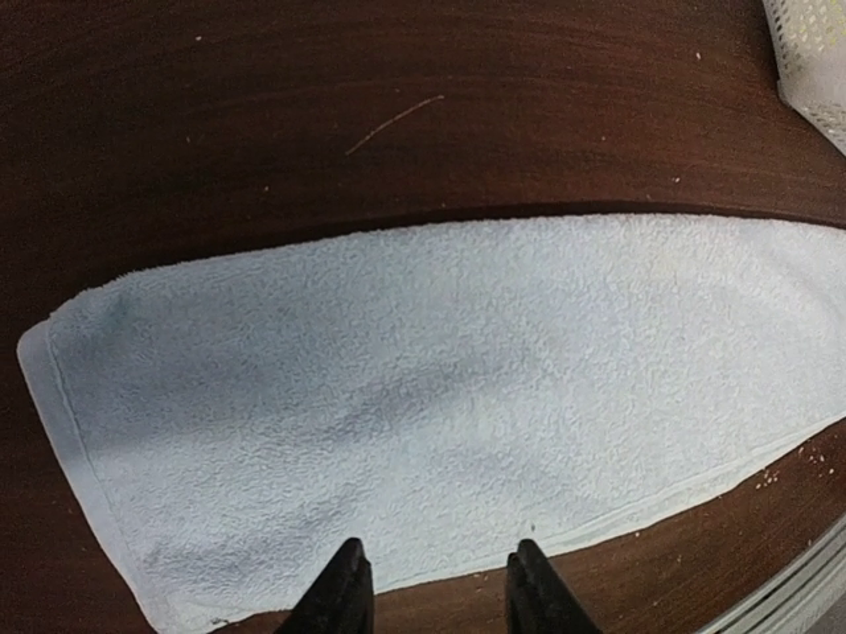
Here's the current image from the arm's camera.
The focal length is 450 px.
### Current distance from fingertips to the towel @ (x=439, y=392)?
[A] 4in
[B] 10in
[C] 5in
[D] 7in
A

